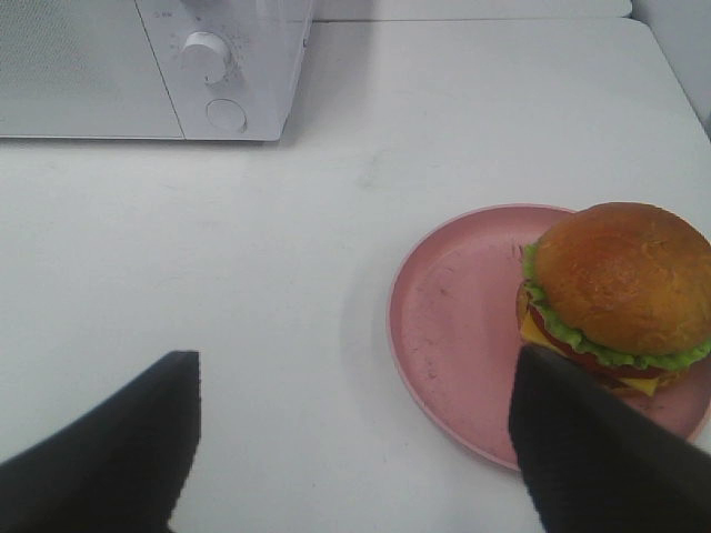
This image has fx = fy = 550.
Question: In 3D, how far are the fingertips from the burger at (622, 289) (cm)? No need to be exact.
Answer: The gap is 23 centimetres.

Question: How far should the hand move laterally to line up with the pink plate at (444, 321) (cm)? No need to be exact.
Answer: Looks like 7 centimetres right.

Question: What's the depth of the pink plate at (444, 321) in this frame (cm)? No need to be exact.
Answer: Its depth is about 40 centimetres.

